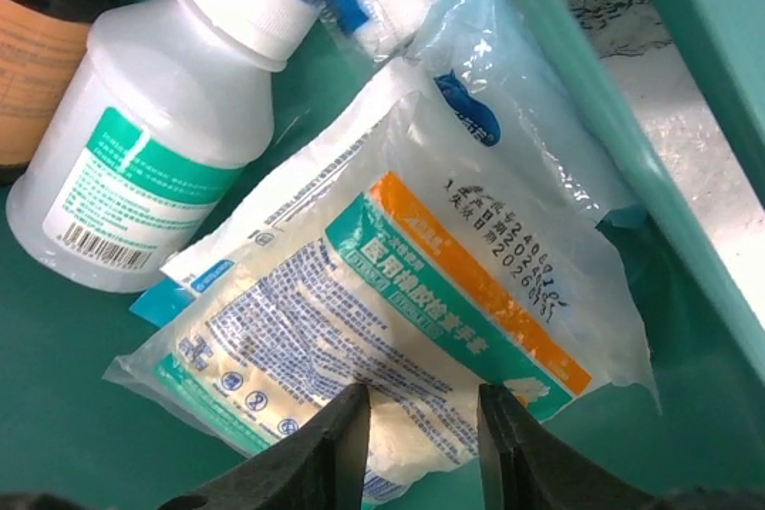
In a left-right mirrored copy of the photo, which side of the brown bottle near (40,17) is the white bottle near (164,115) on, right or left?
Left.
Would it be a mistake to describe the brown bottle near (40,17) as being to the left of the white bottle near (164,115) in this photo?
No.
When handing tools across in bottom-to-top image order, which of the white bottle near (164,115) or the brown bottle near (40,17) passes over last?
The brown bottle.
